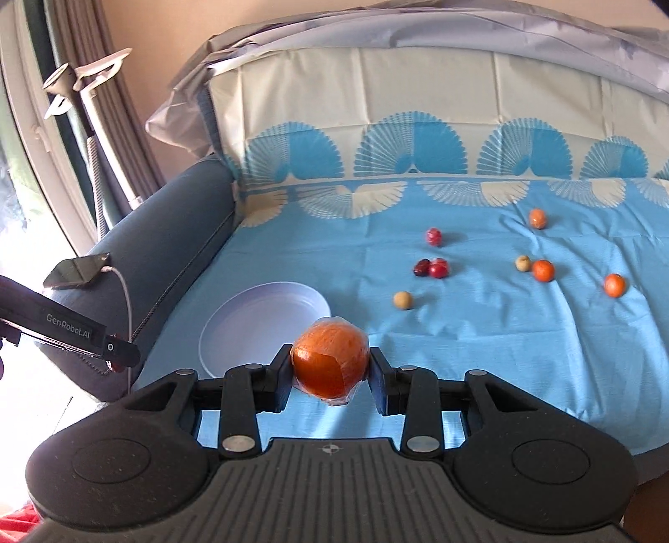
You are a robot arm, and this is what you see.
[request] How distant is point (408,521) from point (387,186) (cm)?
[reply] The distance is about 74.2 cm.
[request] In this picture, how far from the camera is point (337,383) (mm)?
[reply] About 122 mm.
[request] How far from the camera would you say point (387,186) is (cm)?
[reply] Somewhere near 72.1 cm.
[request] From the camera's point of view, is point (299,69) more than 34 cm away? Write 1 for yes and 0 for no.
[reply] 1
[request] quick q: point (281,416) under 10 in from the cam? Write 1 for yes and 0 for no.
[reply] 0
